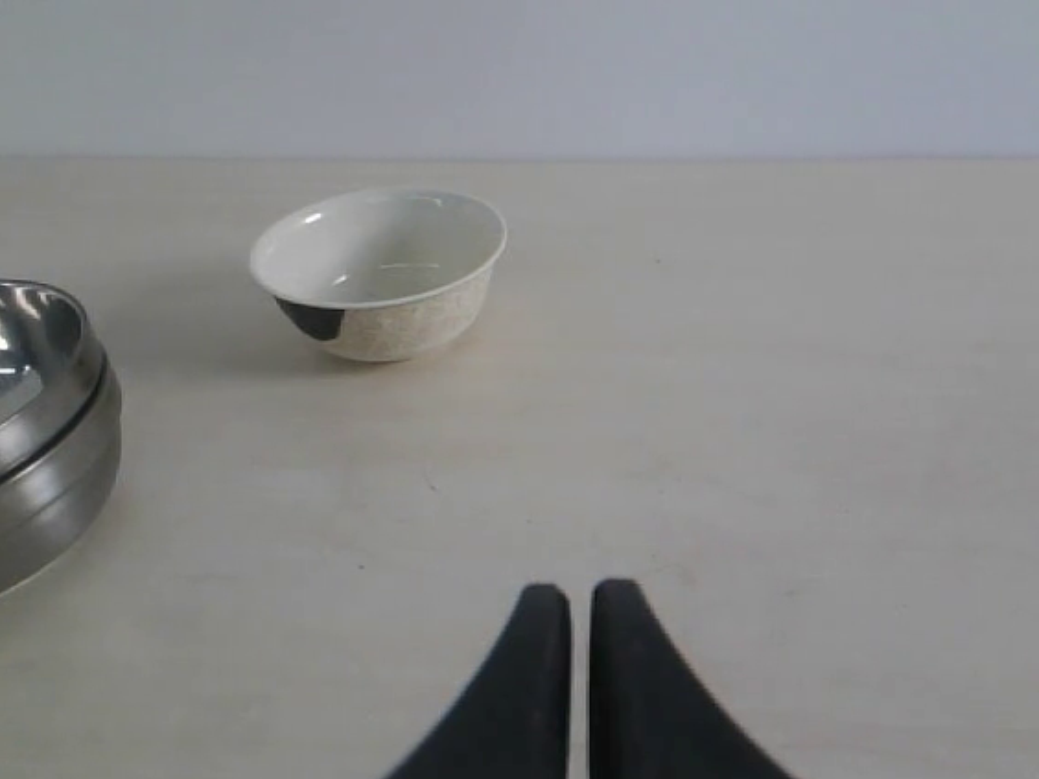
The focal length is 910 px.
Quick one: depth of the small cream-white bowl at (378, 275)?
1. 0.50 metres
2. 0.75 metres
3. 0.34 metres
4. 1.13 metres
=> 1
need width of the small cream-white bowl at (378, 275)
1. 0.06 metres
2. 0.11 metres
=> 2
